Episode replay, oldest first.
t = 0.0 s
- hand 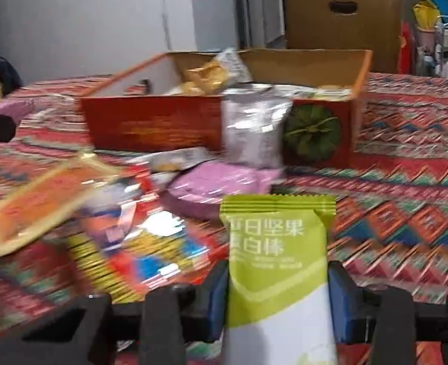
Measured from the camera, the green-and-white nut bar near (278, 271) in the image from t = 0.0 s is 0.130m away.
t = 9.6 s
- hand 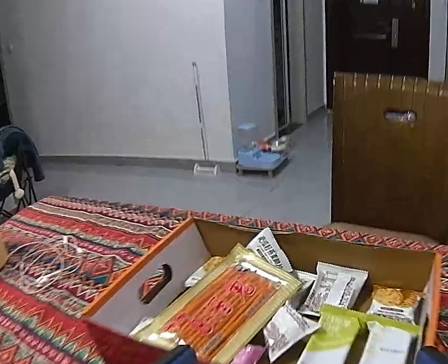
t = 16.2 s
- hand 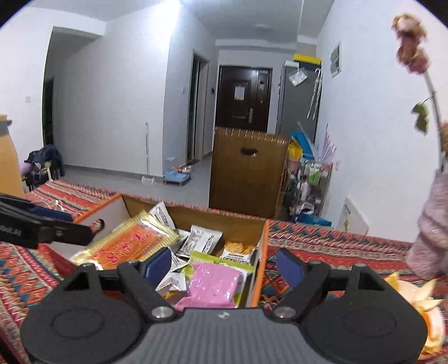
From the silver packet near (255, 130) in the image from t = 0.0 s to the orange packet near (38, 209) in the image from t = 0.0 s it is 0.228m.
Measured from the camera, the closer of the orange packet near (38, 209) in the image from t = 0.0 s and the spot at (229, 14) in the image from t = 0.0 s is the orange packet near (38, 209) in the image from t = 0.0 s.
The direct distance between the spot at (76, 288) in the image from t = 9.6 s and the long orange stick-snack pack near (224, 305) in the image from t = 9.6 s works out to 0.264m.
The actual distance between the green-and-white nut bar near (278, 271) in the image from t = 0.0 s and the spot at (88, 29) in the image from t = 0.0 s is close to 3.630m.
